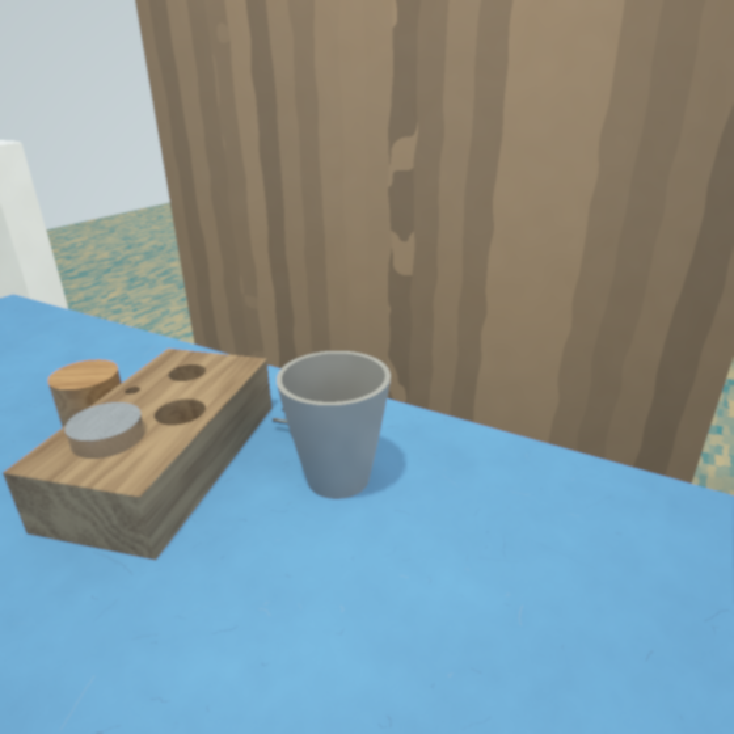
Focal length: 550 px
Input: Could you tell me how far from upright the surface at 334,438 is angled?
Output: 10 degrees.
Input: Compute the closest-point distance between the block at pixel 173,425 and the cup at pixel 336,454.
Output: 5.7cm.
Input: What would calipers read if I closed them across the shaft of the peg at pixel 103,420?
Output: 4.9cm.
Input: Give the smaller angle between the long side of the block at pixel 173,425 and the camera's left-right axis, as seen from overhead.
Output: 76 degrees.
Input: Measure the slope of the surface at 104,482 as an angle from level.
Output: 2 degrees.
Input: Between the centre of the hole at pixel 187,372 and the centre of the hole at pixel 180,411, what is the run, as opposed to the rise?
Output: 6.5cm.
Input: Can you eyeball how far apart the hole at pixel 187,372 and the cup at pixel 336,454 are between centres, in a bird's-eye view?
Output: 15.5cm.
